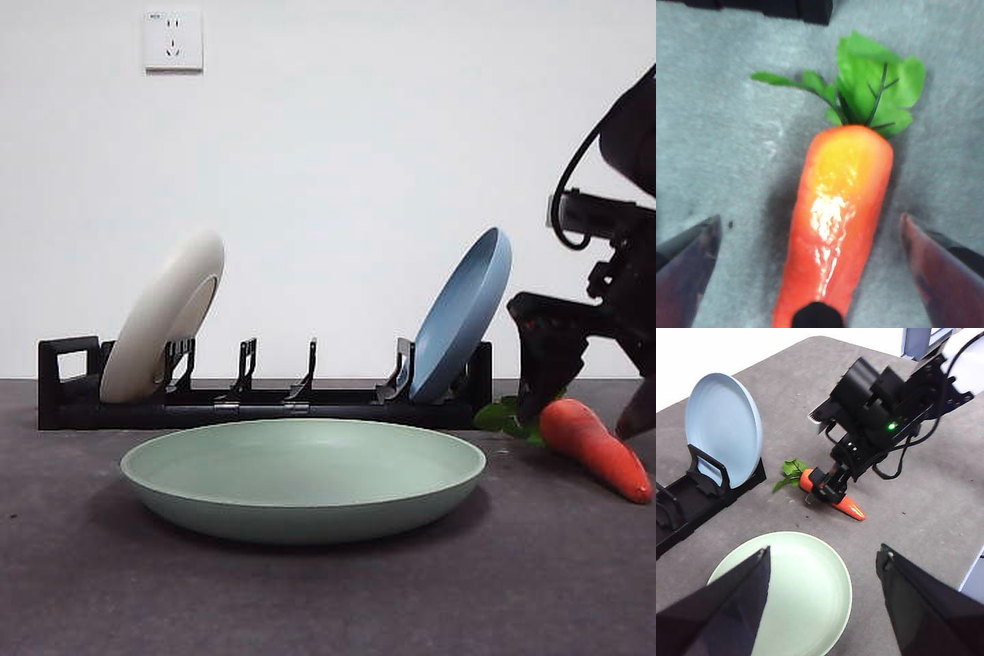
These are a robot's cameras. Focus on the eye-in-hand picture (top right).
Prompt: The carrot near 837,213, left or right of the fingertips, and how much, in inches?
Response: Right by 0.4 inches.

